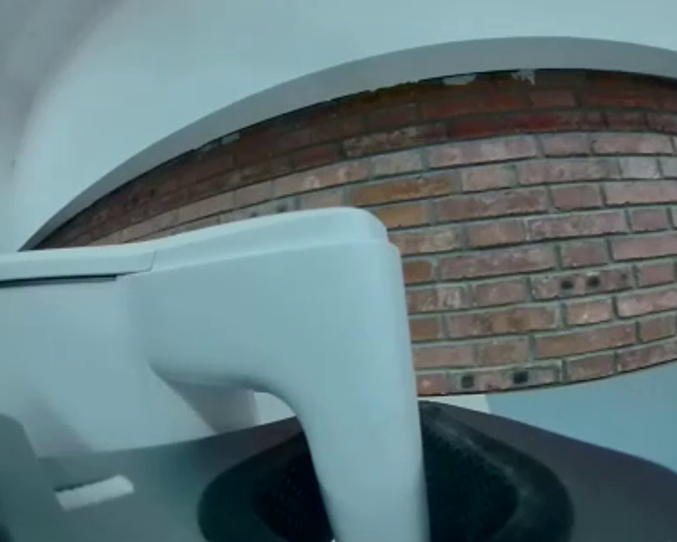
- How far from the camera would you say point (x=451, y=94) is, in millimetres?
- approx. 485 mm
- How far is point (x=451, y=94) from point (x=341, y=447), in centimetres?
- approx. 64.0 cm
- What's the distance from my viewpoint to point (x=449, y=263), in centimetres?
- approx. 49.0 cm
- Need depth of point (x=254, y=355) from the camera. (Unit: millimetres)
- approx. 75 mm
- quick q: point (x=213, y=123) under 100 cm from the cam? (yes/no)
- yes
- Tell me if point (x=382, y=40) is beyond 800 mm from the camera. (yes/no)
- no
